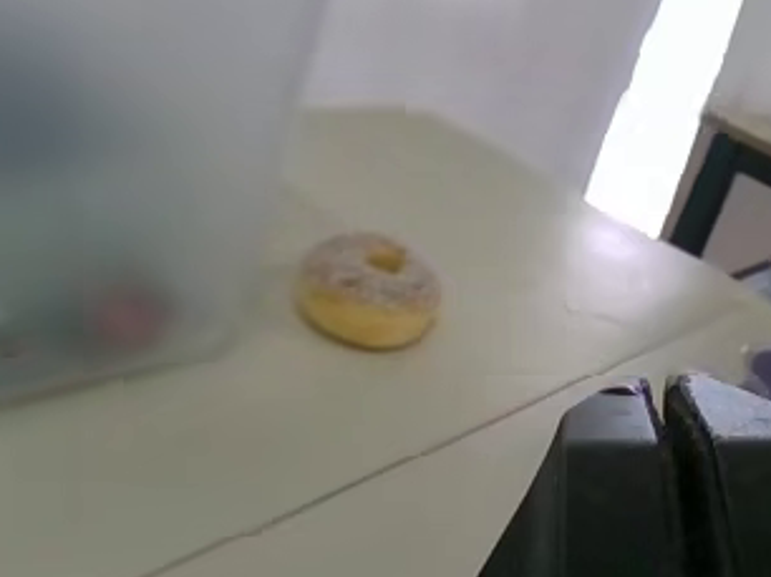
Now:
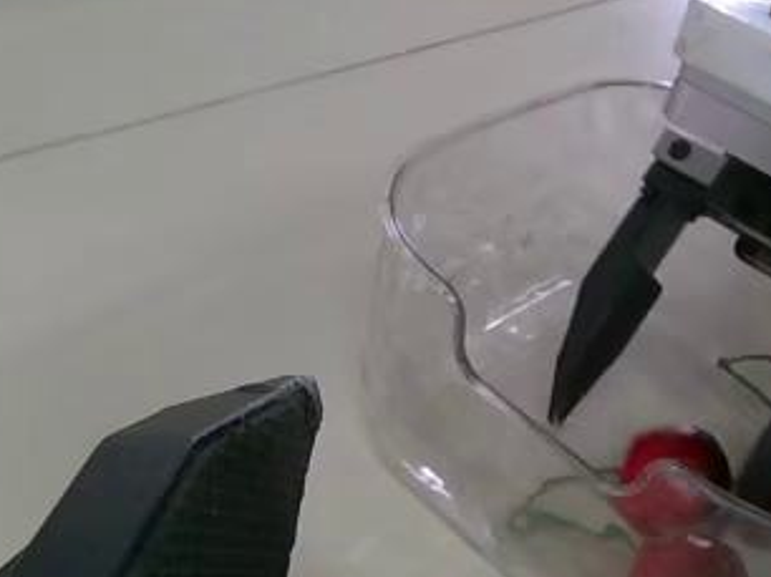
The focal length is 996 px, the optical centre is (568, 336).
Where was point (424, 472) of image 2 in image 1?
out of view
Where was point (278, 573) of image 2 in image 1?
on the gripper
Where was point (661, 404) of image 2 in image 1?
out of view
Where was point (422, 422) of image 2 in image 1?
out of view
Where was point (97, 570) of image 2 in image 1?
on the gripper
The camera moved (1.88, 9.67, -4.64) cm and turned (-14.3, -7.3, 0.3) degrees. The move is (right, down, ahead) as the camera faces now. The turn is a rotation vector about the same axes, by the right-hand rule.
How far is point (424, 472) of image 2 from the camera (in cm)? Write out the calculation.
Same point in image 1: out of view, so can't triangulate
Depth by eye ≈ 26.3 cm
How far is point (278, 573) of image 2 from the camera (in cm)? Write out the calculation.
Same point in image 1: it moves with the camera, so can't triangulate
Depth by eye ≈ 8.8 cm
